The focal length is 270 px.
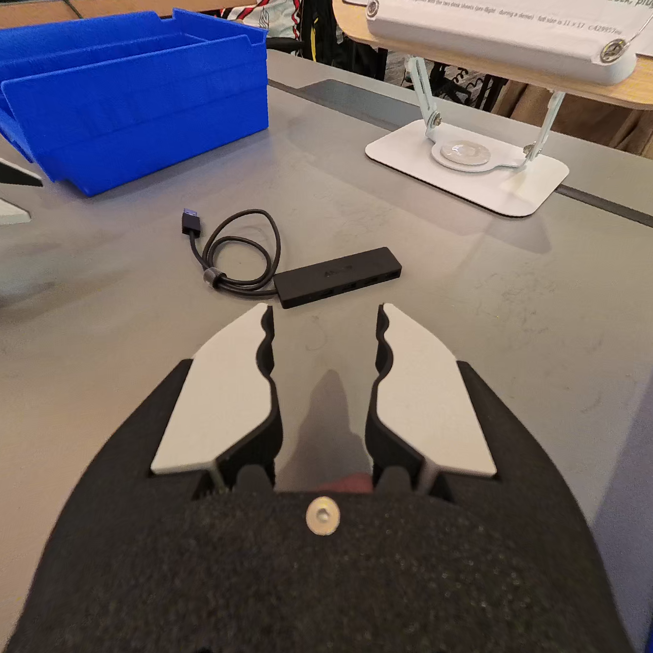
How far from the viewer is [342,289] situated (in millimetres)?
229

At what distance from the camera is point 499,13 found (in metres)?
0.211

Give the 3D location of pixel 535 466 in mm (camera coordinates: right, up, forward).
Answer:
(47, -31, 61)

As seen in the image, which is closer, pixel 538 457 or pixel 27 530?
pixel 538 457

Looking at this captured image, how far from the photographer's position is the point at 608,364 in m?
0.196

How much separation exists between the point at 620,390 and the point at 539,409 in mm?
62

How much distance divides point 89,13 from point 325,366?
76.6cm

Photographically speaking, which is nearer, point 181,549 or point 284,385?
point 181,549

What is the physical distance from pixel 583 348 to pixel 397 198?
225mm

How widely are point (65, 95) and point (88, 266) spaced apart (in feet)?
0.497

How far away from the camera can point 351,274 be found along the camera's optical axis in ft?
0.755

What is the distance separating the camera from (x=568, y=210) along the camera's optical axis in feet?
0.996

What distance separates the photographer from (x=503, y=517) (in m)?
0.053

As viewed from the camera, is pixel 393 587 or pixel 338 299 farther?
pixel 338 299

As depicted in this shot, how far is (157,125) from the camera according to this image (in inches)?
12.17

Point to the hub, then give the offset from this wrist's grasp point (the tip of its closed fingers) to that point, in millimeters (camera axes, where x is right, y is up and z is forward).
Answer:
[337, 276], offset (10, 32, 86)

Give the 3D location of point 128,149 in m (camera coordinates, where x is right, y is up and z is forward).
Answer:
(-0.219, 0.196, 0.303)

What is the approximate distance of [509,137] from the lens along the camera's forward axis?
0.408 m
